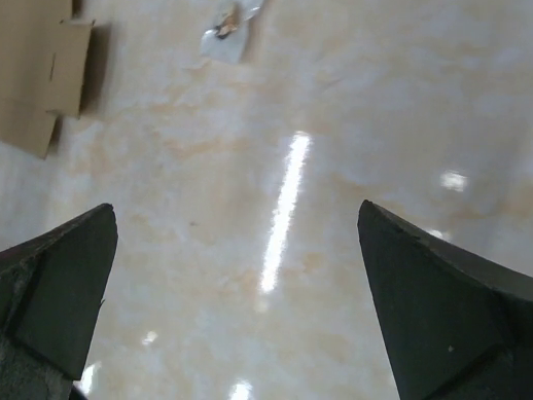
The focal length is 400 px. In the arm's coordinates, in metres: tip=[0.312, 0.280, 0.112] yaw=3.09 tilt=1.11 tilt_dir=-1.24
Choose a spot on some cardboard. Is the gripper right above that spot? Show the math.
Cardboard: at (19, 58)
Going straight down, the gripper lands at: (344, 207)
Error right in the image: about -0.382 m
Error up in the image: about 0.166 m
Image right, in the arm's axes = (cos(yaw), sin(yaw)) = (cos(3.09), sin(3.09)) = (-0.999, 0.052)
Image up, in the arm's axes = (-sin(yaw), cos(yaw)) = (-0.052, -0.999)
Move = error right * image right + error up * image up = -0.382 * (-0.999, 0.052) + 0.166 * (-0.052, -0.999) = (0.373, -0.186) m
Goal = tip + move = (0.312, 0.280) + (0.373, -0.186) = (0.685, 0.094) m
Length of the move = sqrt(0.373^2 + (-0.186)^2) = 0.417 m
Lined up (within 0.02 m)? 0.417 >= 0.02, so no
